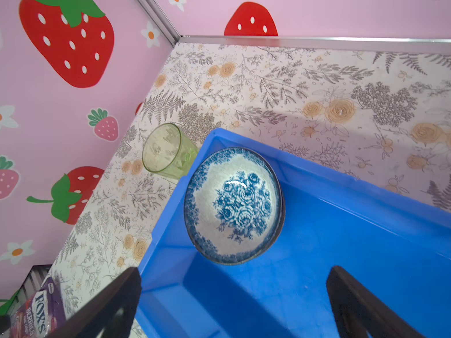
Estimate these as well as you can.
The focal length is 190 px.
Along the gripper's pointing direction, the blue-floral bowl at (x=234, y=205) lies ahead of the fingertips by 5.9 inches.
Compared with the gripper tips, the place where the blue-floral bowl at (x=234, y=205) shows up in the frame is higher.
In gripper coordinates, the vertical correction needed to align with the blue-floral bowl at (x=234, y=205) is 2.8 inches down.
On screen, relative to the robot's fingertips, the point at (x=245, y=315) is lower.
